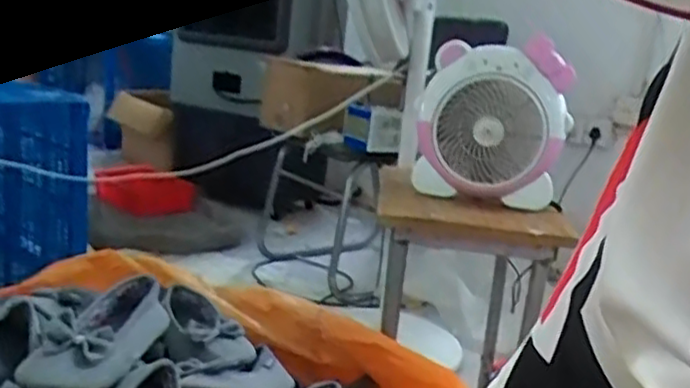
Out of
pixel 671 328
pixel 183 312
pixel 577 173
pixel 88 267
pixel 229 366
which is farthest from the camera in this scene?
pixel 577 173

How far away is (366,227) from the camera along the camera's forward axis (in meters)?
2.46

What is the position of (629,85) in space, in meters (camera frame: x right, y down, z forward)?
(0.864, -0.329, 2.151)

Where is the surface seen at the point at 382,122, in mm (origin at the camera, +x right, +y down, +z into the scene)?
(97, -185, 1837)

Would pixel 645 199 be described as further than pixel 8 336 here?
No

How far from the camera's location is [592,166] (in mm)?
2047

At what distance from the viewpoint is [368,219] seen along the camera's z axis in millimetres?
2494

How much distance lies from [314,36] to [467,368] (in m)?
1.11

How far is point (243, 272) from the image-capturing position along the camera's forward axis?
90.10 inches

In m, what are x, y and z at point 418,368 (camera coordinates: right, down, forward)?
(0.113, 0.268, 1.087)

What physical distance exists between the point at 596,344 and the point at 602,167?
1.90 m

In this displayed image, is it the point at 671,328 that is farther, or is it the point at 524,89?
the point at 524,89

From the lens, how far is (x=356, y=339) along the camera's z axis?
1118 millimetres

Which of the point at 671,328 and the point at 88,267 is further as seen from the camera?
the point at 88,267

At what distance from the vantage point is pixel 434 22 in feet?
4.96

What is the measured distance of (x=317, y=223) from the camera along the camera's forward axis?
2750 millimetres

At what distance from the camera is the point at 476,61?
1.14 metres

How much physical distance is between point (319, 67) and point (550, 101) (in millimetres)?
1036

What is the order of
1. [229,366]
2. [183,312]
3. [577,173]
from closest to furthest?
[229,366] → [183,312] → [577,173]

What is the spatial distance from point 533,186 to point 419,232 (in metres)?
0.22

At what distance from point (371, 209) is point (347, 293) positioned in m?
0.52

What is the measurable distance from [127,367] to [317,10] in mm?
1753

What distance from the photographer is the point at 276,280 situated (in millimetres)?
2173
